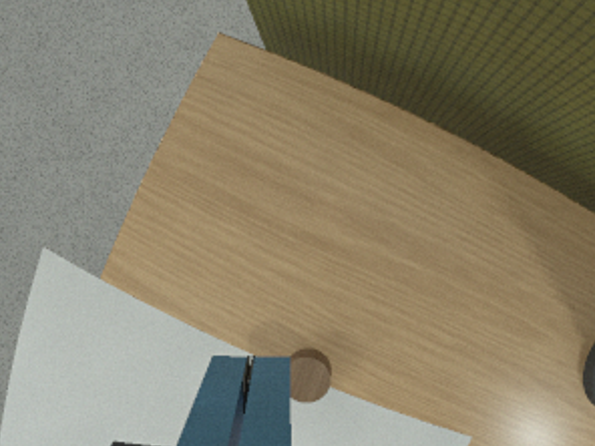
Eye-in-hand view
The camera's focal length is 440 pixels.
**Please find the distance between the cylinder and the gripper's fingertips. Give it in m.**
0.208 m.

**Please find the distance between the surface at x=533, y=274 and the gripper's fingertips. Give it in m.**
0.302 m.

